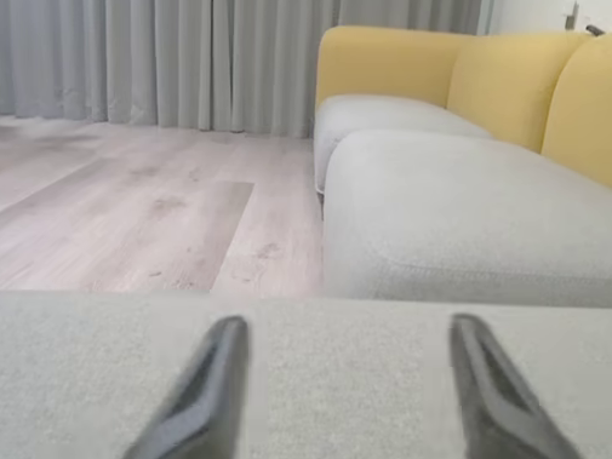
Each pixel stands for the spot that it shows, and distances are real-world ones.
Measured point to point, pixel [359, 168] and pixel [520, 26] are 6.6 feet apart.
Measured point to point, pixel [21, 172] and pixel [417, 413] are 7.7 feet apart.
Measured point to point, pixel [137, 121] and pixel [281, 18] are 3.5 feet apart.
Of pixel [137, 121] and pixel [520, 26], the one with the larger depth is pixel [137, 121].
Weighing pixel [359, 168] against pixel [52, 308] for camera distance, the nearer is pixel [52, 308].
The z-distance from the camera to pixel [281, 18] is 11.7 feet.
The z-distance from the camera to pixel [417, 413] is 1.0 feet.
